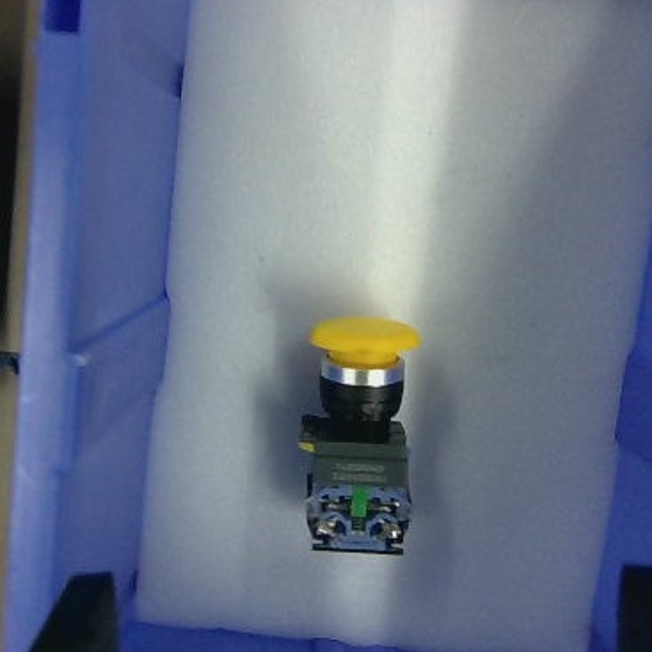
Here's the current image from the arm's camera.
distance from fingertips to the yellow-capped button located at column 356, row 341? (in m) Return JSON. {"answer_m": 0.116}
